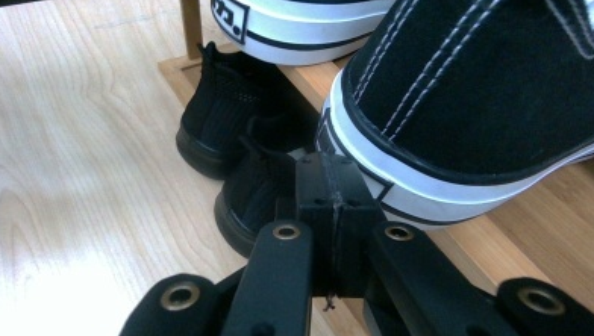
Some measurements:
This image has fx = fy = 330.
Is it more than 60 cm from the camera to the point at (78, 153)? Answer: no
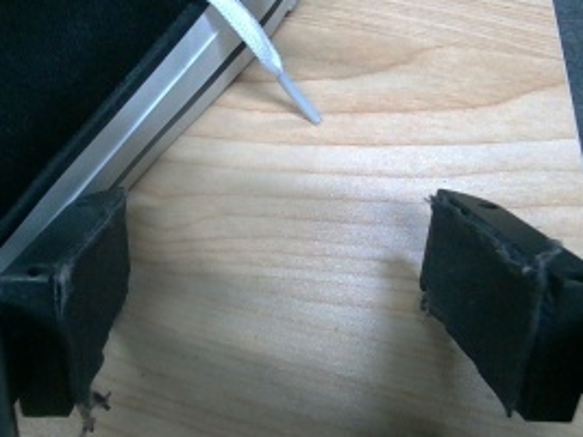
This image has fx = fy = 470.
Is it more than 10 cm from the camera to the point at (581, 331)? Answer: no
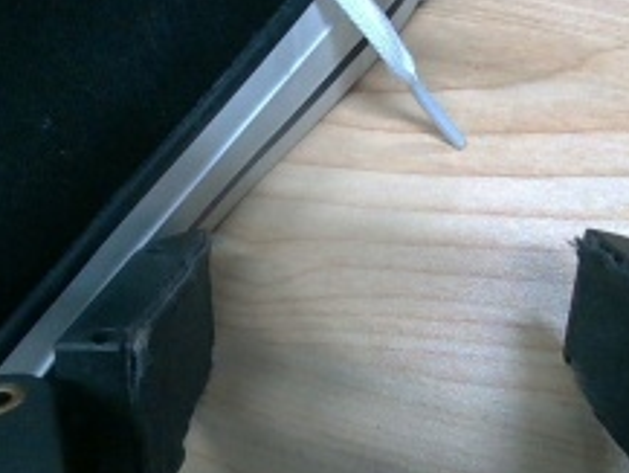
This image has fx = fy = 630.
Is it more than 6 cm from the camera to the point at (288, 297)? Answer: yes
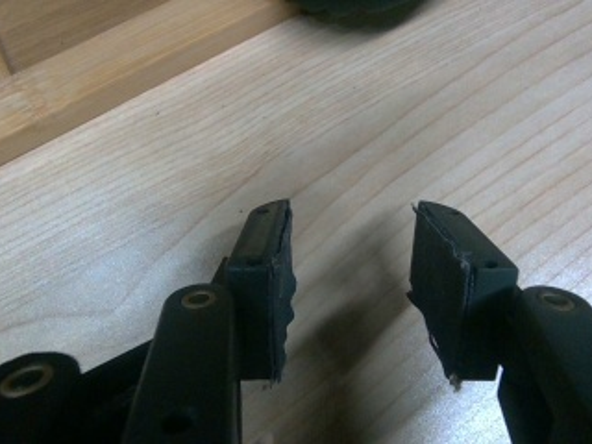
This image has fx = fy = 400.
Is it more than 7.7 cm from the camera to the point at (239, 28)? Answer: yes
